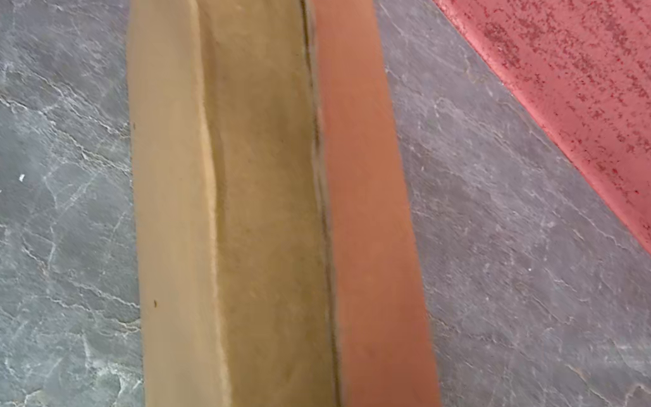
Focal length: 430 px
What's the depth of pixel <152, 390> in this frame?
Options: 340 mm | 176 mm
176 mm
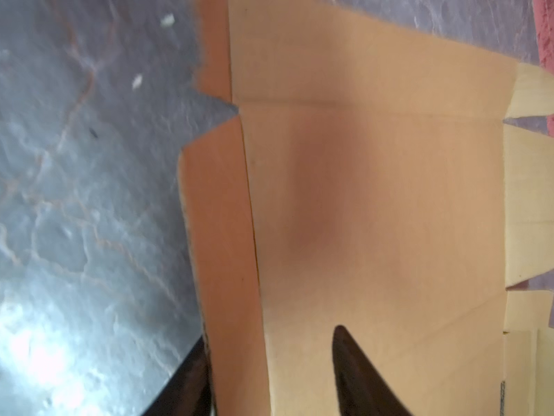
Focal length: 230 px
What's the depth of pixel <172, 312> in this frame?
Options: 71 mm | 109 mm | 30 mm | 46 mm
109 mm
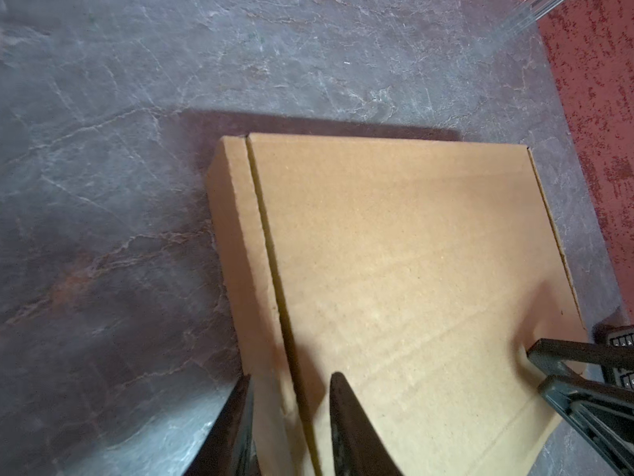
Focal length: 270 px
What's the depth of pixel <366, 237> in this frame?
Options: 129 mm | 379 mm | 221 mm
129 mm
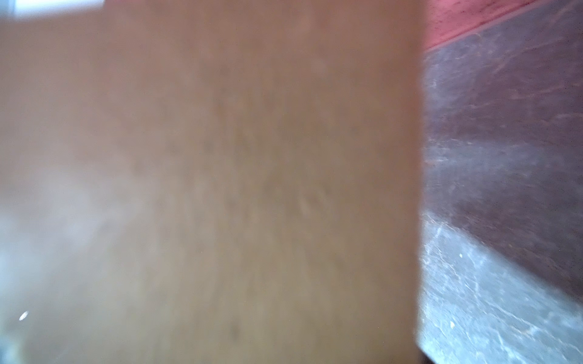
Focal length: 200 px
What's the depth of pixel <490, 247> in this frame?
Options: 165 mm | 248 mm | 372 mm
248 mm
